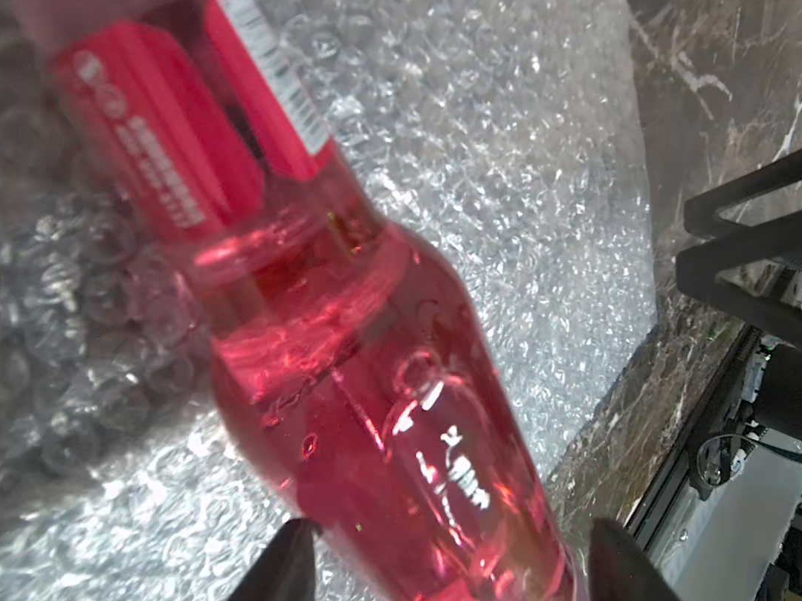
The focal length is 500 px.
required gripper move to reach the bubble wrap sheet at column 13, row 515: Left: 81 millimetres; up: 7 millimetres; forward: 1 millimetre.
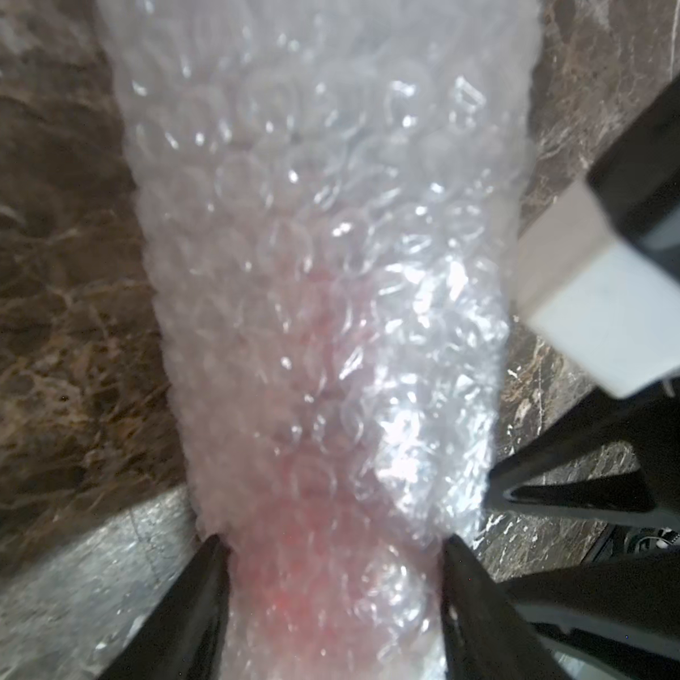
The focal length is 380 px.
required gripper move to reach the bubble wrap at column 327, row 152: Left: 1 millimetre; up: 86 millimetres; forward: 6 millimetres.
